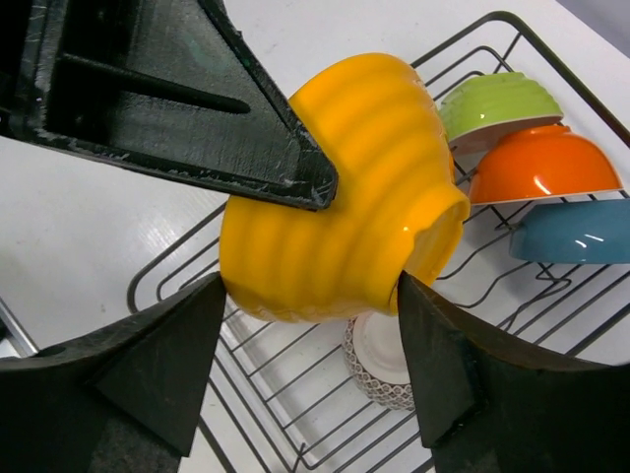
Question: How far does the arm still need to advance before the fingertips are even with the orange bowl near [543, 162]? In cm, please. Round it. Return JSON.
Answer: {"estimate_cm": 15}

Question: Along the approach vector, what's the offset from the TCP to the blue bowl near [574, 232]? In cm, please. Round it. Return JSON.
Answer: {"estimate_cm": 11}

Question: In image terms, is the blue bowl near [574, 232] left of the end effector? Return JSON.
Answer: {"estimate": false}

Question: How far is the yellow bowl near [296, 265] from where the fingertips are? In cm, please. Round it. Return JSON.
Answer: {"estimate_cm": 2}

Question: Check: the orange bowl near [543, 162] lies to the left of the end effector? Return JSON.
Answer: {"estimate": false}

